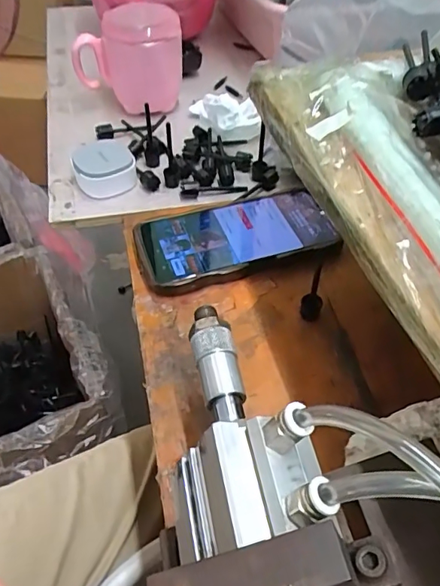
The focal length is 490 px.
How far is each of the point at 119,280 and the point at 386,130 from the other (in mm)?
1094

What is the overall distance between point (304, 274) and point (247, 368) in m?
0.095

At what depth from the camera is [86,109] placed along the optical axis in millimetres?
572

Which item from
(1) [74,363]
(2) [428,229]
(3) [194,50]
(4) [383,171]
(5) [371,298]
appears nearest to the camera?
(2) [428,229]

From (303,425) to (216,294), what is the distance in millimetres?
192

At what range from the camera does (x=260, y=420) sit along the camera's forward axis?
20.9cm

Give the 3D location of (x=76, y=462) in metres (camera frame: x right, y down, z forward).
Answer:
(-0.135, 0.159, 0.462)

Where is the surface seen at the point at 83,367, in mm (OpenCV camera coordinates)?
(-179, 97, 646)

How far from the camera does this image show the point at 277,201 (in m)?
0.434

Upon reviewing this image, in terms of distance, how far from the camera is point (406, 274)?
206 millimetres

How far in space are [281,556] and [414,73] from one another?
25.9 centimetres

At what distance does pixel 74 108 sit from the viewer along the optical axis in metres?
0.569

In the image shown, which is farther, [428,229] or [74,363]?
[74,363]

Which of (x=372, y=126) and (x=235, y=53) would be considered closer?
(x=372, y=126)

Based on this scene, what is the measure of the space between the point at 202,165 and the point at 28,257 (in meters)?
0.416

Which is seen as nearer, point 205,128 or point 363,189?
point 363,189

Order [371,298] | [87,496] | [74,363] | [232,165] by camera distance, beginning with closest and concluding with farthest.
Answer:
1. [371,298]
2. [87,496]
3. [232,165]
4. [74,363]

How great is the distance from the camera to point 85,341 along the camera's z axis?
669 mm

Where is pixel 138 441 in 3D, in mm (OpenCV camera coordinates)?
(-79, 144, 476)

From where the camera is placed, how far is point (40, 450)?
577mm

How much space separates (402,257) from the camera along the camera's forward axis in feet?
0.693

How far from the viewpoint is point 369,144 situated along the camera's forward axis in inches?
10.03

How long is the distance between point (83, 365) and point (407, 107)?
50.7cm
